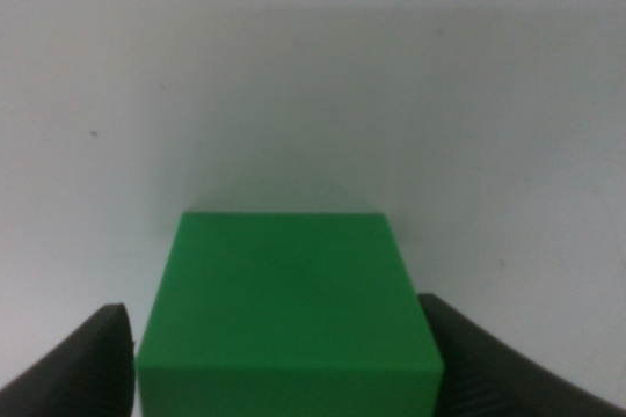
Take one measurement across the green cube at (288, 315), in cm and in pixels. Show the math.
True size ≈ 5.0 cm
Edge pixels: (151, 315), (422, 315)
Apparent size = 422 - 151 = 271 px
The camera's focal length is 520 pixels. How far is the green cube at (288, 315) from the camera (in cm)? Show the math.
Distance = focal length * true size / apparent size = 520 * 5.0 / 271 = 9.6 cm
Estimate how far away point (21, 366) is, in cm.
15.3
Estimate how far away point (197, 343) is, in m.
0.085
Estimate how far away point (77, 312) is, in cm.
14.3
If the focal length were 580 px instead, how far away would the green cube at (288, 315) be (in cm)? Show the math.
Distance = focal length * true size / apparent size = 580 * 5.0 / 271 = 10.7 cm
